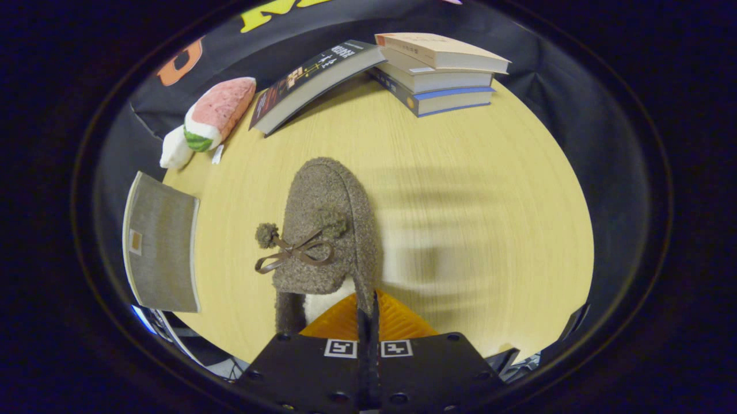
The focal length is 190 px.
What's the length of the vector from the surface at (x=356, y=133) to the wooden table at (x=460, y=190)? Estimated: 169 millimeters.
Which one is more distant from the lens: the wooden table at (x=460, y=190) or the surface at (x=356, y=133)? The surface at (x=356, y=133), it's more distant.
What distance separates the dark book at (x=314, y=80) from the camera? 202 millimeters.
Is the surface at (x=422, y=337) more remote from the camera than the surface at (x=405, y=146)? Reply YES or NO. NO
